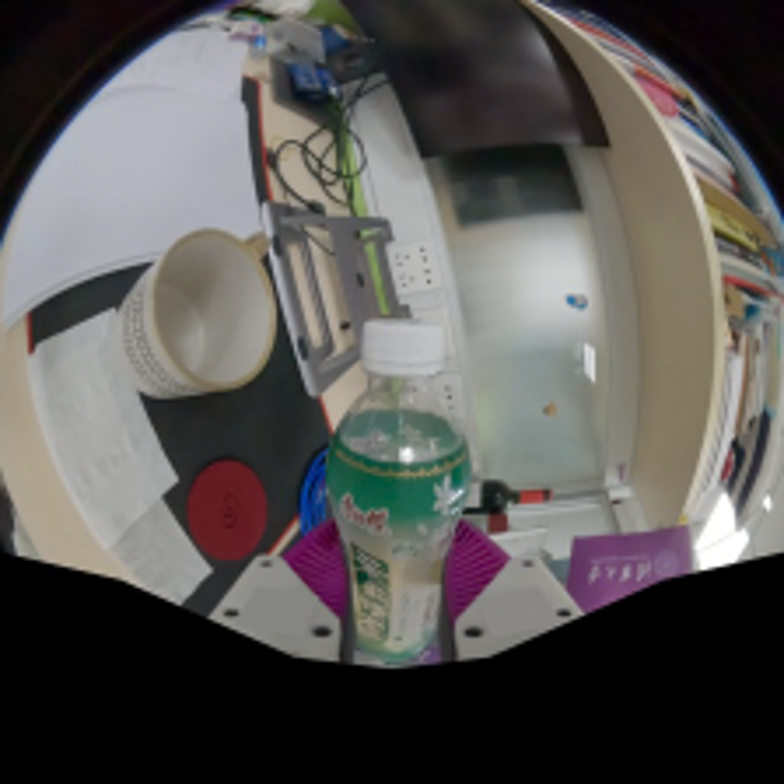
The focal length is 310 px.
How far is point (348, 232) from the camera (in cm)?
35.5
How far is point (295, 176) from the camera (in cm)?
32.2
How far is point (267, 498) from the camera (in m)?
0.26
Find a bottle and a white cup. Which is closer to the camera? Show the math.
Bottle: at (397, 470), depth ≈ 9.0 cm
White cup: at (201, 320), depth ≈ 19.1 cm
Comparison: 9.0 < 19.1
Answer: bottle
